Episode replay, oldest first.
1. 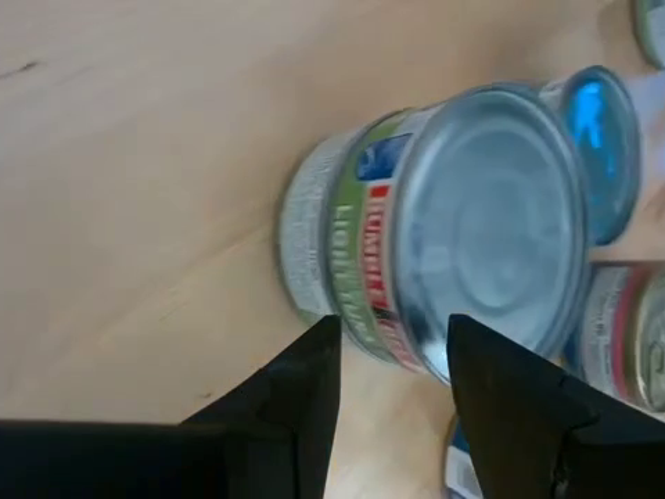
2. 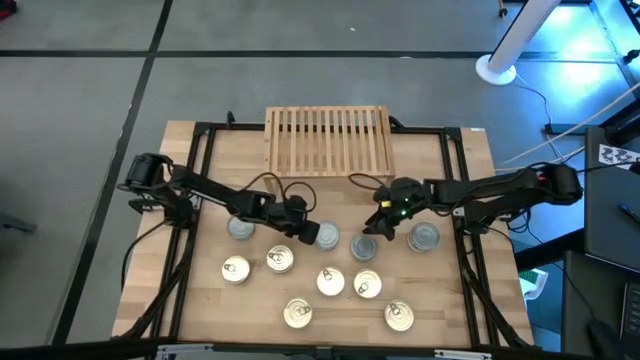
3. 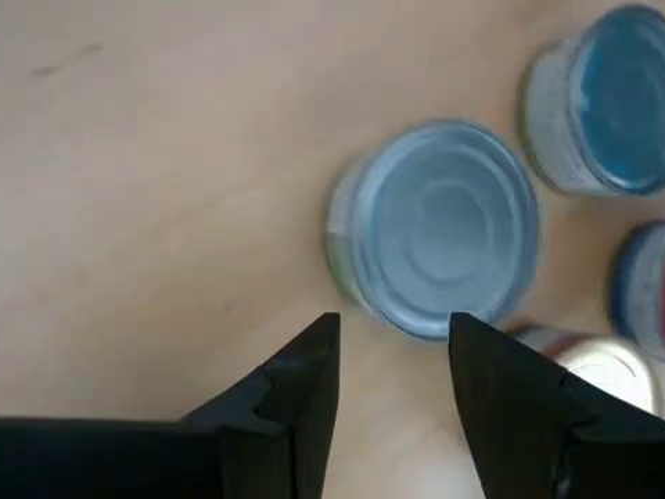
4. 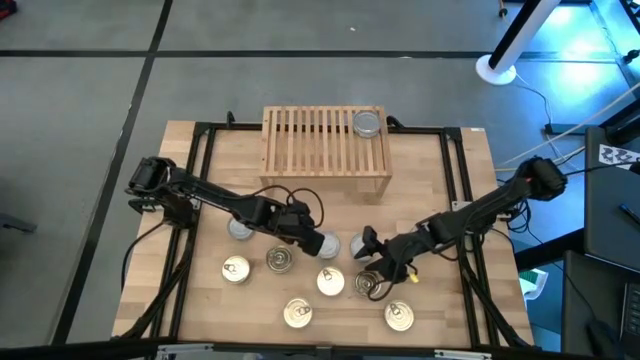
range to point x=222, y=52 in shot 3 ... 16.5 centimetres
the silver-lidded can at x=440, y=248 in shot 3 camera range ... 16.6 centimetres
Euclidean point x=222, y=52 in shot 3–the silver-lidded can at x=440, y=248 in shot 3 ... 10.8 centimetres
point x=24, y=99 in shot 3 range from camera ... 14.4 centimetres
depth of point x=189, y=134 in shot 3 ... 16.2 centimetres
